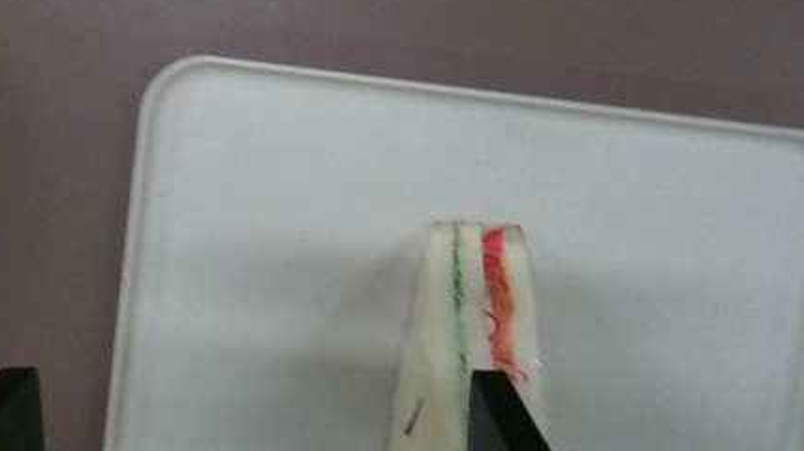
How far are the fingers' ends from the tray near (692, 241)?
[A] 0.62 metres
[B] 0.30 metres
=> B
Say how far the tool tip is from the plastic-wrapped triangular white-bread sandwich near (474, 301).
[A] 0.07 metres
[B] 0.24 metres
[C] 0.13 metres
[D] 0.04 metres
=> B
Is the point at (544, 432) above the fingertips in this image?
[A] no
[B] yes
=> A
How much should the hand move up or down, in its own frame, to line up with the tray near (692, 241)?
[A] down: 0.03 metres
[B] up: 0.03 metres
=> A
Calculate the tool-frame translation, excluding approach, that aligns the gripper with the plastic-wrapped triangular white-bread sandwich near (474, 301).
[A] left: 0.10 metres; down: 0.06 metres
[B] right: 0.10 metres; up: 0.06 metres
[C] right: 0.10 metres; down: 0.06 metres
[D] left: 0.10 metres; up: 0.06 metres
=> C
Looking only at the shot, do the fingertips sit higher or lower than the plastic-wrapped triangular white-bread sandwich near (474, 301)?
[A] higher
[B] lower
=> B
